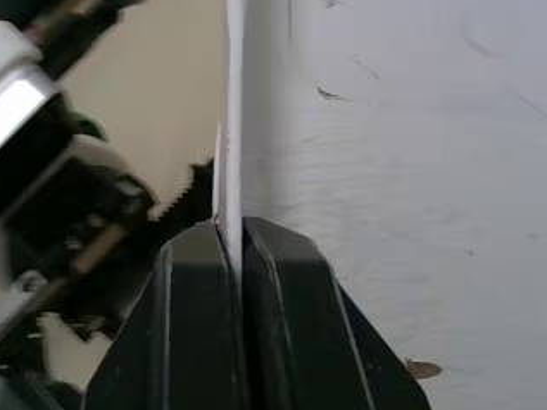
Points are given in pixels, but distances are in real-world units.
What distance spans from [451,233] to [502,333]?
0.021 m

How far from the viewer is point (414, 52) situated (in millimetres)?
151

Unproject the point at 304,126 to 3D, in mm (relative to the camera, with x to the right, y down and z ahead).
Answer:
(6, -15, 135)

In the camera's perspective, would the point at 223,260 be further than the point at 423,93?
No

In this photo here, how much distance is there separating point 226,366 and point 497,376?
81 mm

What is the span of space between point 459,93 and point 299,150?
41 millimetres

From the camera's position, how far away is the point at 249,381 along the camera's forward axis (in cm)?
6.6

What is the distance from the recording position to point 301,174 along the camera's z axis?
129 millimetres

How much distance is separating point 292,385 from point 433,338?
71 millimetres

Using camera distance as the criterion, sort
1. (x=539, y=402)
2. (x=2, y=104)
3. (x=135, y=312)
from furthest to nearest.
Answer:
(x=2, y=104), (x=539, y=402), (x=135, y=312)

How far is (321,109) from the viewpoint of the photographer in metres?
0.138

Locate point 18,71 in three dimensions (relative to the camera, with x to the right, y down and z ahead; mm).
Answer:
(-70, -37, 180)

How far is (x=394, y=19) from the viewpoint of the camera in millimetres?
152

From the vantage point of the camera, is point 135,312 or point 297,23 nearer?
point 135,312

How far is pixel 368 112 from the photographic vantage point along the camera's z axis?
14.1 centimetres

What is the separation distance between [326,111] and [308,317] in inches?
2.99

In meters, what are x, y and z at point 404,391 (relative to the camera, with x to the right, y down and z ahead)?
(0.012, 0.018, 0.066)

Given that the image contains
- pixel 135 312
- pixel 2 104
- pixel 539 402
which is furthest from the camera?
pixel 2 104

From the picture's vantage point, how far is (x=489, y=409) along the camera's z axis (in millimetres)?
125

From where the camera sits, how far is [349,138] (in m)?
0.137

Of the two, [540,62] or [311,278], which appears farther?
[540,62]

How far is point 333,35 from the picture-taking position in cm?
14.6
